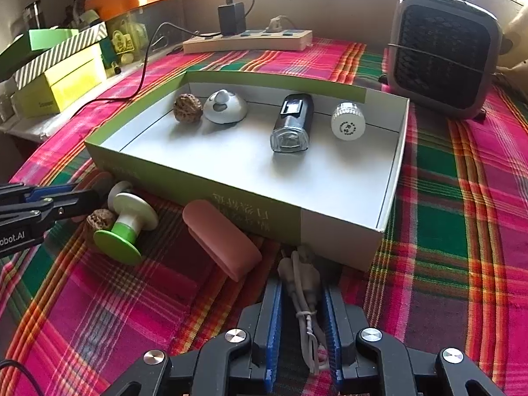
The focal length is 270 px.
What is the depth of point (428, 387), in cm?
6.2
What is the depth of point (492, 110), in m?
0.287
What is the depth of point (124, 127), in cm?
20.6
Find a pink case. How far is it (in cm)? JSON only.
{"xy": [219, 237], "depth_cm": 12.6}
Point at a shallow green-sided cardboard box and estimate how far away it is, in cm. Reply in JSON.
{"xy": [328, 196], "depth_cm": 17.0}
